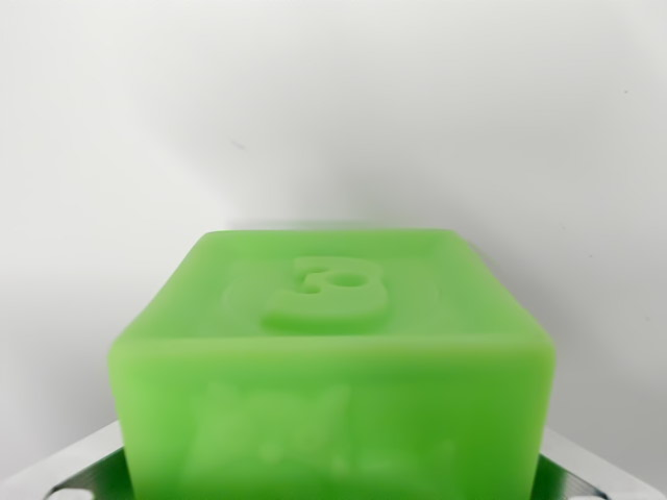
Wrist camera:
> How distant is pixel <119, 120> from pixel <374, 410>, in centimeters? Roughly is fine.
It comes to 9 centimeters.
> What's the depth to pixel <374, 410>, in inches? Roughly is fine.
Its depth is about 3 inches.
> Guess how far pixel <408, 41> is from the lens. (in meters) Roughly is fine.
Depth: 0.11 meters.
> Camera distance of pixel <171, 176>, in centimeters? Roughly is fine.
12 centimeters.
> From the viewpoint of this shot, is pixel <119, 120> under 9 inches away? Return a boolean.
true
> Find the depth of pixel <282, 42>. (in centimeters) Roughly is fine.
The depth is 11 centimeters.
